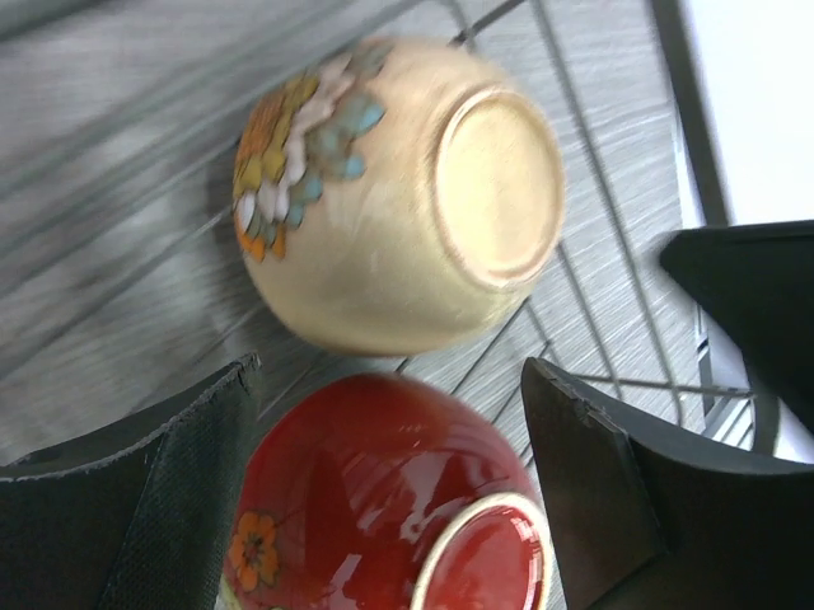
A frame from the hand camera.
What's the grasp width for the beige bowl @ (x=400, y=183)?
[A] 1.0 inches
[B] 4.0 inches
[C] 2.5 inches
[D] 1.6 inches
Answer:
[B] 4.0 inches
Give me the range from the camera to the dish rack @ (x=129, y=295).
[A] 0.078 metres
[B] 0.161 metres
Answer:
[B] 0.161 metres
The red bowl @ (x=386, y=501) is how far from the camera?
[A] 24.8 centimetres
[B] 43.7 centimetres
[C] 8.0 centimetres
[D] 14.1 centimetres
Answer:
[D] 14.1 centimetres
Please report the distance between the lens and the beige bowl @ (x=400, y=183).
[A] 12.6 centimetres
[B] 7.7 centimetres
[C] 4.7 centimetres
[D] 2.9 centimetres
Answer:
[A] 12.6 centimetres
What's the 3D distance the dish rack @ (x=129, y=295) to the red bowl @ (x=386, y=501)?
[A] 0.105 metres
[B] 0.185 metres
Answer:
[A] 0.105 metres
